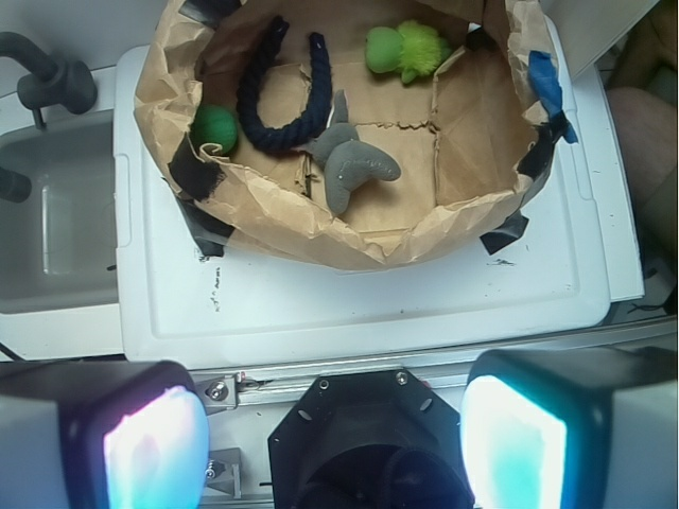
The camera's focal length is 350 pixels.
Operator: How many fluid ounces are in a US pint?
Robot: There are 16 US fluid ounces in a US pint.
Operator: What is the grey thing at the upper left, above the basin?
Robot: It is a grey faucet.
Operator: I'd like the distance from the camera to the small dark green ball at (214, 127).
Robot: Close to 26.3 cm.
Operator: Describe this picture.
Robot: An open brown paper bag holding a dark rope and some soft-looking toys sits on a white surface beside a grey sink, with glowing gripper fingers at the bottom of the view.
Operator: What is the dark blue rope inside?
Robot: A brown paper bag
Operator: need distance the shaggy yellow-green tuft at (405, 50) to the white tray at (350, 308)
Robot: About 20.9 cm, straight-line.
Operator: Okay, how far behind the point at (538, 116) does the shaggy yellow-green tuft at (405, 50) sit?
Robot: The shaggy yellow-green tuft at (405, 50) sits 9.5 cm further back.
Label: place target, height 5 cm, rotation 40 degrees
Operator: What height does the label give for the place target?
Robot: 5 cm
